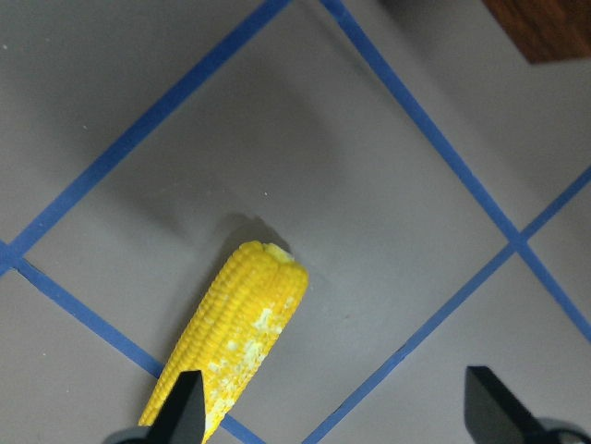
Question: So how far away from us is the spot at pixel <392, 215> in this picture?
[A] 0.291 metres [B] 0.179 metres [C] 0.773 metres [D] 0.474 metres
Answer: [A]

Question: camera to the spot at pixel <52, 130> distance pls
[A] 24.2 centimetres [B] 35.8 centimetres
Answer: [A]

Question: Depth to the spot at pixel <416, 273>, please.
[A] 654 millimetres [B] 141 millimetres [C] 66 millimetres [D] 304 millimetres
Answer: [D]

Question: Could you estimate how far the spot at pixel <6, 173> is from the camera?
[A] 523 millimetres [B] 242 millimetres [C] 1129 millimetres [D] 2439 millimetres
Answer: [B]

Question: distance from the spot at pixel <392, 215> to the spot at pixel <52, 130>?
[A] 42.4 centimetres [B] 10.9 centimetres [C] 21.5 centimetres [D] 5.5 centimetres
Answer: [C]

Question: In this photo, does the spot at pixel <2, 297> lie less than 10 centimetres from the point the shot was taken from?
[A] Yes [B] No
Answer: [B]

